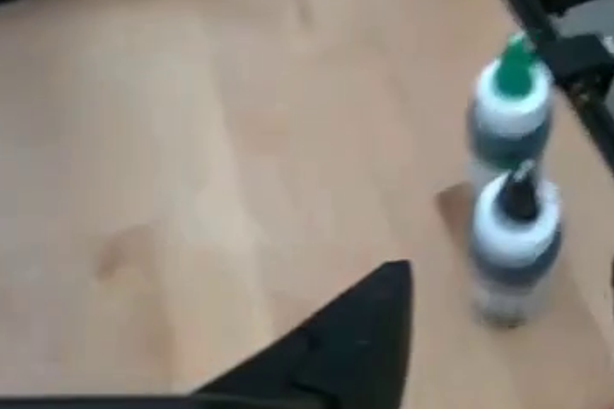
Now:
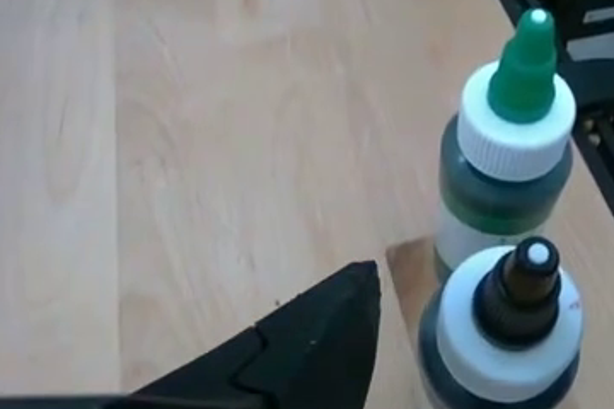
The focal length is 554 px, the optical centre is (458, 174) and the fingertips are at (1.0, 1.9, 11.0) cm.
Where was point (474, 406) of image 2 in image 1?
[503, 271]
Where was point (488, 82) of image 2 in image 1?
[492, 81]
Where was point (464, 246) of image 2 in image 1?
[489, 182]
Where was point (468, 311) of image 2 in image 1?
[494, 216]
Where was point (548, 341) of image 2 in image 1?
[540, 221]
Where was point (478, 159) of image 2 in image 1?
[490, 126]
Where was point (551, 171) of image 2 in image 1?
[538, 129]
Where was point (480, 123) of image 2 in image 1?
[488, 106]
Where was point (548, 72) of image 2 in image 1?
[528, 71]
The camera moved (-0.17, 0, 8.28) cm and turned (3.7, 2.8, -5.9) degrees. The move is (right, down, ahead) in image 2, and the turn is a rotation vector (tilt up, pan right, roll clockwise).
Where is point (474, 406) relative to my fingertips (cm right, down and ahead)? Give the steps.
Same point in image 1: (503, 271)
Lens distortion: small
With the camera's turn undone = (503, 271) rotated by (-3.7, -2.8, 5.9) degrees = (464, 311)
Disparity in y = 311 − 406 = -95 px
Pixels from centre = 311 − 174 = 137 px
Depth = (focal length × move down − pixels from centre × move ahead) / disparity = (554 × 0 − 137 × 8.28) / (-95) = (0 − 1134.36) / (-95) = -1134.36 / (-95) = 11.9 cm
Right of the camera = (x − centre x) × depth / focal length = (474 − 458) × 11.9 / 554 = 0.3 cm
Down from the camera = (y − centre y) × depth / focal length = (406 − 174) × 11.9 / 554 = 5.0 cm
Offset = (right, down, depth) − fingertips = (0.3, 5.0, 11.9) − (1.0, 1.9, 11.0) = (-0.7, 3.1, 0.9) cm
Between the fingers? no
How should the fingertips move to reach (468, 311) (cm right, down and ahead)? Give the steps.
Same point in image 1: (494, 216)
Lens distortion: small
With the camera's turn undone = (494, 216) rotated by (-3.7, -2.8, 5.9) degrees = (461, 254)
Disparity in y = 254 − 311 = -57 px
Pixels from centre = 254 − 174 = 80 px
Depth = (focal length × move down − pixels from centre × move ahead) / disparity = (554 × 0 − 80 × 8.28) / (-57) = (0 − 662.4) / (-57) = -662.4 / (-57) = 11.6 cm
Right of the camera = (x − centre x) × depth / focal length = (468 − 458) × 11.6 / 554 = 0.2 cm
Down from the camera = (y − centre y) × depth / focal length = (311 − 174) × 11.6 / 554 = 2.9 cm
Offset = (right, down, depth) − fingertips = (0.2, 2.9, 11.6) − (1.0, 1.9, 11.0) = (-0.8, 1.0, 0.6) cm
Between the fingers? maybe
